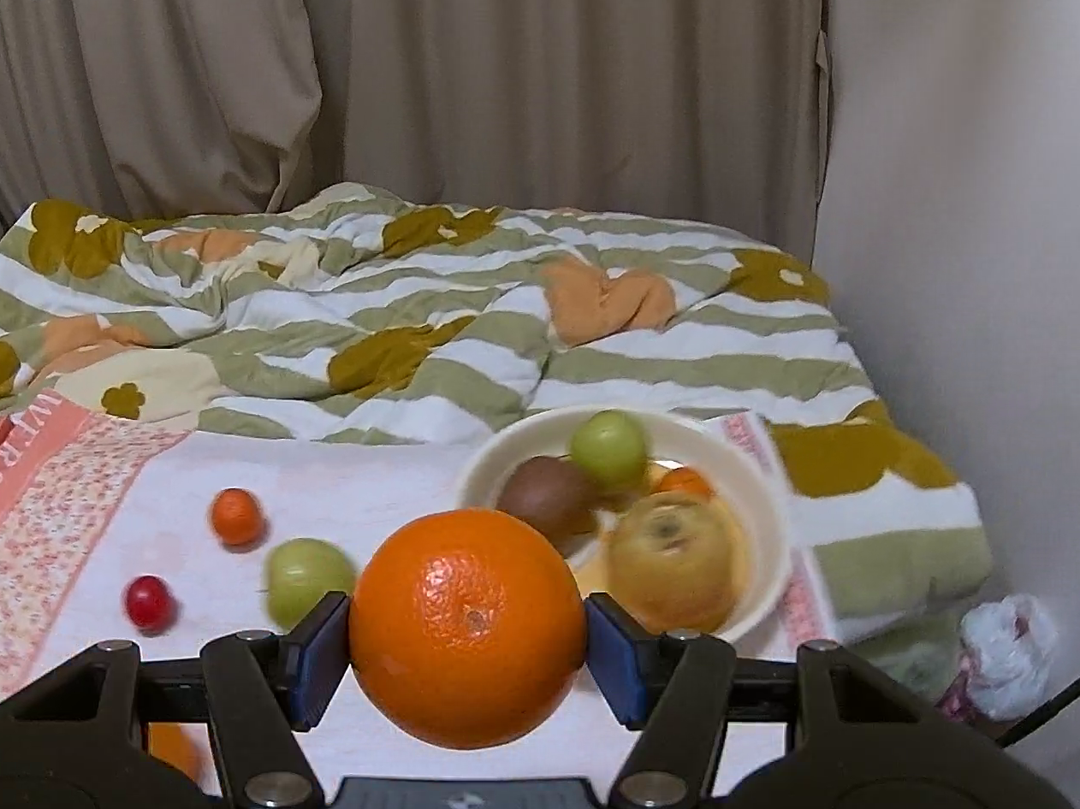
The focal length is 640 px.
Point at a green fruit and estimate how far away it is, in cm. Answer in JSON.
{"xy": [305, 569], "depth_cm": 32.2}
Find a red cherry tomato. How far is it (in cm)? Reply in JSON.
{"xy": [147, 600], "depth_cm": 33.7}
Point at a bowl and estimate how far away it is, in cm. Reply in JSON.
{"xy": [746, 493], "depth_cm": 37.9}
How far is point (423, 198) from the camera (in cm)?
146.0
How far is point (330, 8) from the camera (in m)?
1.119
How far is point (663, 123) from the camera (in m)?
1.253
